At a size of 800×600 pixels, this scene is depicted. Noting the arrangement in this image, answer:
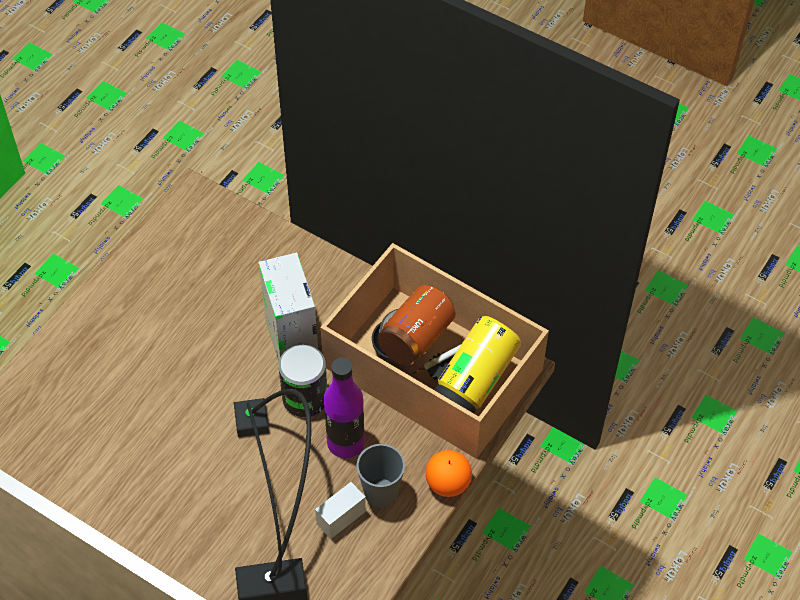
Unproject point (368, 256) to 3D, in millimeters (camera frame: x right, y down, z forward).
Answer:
(-66, -91, 3225)

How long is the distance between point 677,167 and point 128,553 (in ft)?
6.859

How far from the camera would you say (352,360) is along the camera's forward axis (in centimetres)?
244.0

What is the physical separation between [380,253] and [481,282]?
0.834 feet

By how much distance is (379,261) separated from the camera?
2494mm

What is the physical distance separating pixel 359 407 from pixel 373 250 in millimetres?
914

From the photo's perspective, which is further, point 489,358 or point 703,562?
point 703,562

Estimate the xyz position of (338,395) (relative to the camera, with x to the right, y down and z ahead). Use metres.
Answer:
(-0.092, 0.143, 2.292)

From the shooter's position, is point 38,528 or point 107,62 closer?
point 38,528

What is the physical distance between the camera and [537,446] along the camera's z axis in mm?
3285

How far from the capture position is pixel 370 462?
236.1cm

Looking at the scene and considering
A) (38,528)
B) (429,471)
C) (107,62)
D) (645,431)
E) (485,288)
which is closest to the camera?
(38,528)

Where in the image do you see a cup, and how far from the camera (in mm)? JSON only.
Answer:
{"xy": [380, 474], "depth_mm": 2394}

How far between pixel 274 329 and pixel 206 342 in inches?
6.36

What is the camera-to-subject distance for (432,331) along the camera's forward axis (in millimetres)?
2403

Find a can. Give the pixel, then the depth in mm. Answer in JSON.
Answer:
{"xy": [303, 379], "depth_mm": 2381}

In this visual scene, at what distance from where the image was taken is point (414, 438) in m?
2.449

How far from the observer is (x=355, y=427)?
7.732 ft

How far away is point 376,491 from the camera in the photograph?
231.6 cm
